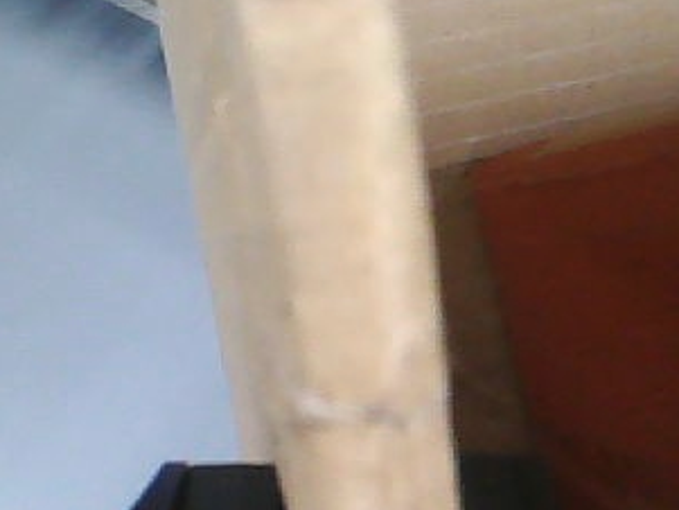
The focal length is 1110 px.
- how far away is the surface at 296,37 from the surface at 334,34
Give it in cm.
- 0.3 centimetres
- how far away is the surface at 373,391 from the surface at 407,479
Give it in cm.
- 0.7 centimetres
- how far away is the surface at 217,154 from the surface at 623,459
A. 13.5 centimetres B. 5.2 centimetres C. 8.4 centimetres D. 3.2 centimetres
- A.
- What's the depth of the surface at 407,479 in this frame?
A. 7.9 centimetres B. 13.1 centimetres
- A.
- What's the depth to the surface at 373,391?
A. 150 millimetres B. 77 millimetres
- B.
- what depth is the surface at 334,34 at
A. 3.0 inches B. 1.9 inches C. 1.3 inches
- A.
